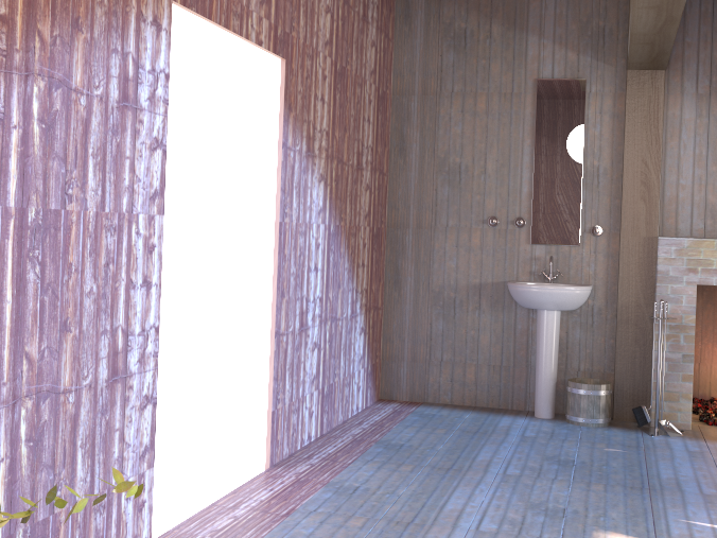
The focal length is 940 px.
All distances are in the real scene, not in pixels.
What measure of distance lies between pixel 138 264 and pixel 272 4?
5.81ft

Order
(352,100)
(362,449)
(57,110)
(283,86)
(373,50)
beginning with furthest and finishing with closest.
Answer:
1. (373,50)
2. (352,100)
3. (362,449)
4. (283,86)
5. (57,110)

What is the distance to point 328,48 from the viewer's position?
558 cm

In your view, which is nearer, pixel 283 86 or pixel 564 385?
pixel 283 86

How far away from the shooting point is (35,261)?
297 cm

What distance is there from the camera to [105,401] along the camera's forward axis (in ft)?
11.2

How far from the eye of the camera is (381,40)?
6.70m

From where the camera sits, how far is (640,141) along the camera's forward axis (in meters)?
6.49

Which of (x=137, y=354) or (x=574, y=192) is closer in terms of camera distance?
(x=137, y=354)

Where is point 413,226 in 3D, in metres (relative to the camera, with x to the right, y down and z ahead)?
(0.41, -0.32, 7.04)

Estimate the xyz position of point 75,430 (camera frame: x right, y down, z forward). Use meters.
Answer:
(-0.96, 0.55, 3.25)

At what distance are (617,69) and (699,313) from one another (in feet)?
7.39

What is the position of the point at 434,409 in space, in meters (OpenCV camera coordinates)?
(0.55, 1.00, 6.79)

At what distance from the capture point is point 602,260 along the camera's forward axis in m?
6.67

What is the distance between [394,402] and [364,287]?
3.25 ft

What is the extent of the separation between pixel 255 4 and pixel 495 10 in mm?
2837

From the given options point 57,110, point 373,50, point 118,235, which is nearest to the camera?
point 57,110

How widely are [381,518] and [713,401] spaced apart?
13.5 ft

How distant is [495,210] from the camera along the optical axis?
22.5 feet

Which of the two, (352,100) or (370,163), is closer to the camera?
(352,100)

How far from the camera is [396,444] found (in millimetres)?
5634

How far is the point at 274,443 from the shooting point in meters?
5.06

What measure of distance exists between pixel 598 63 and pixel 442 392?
2.65 metres
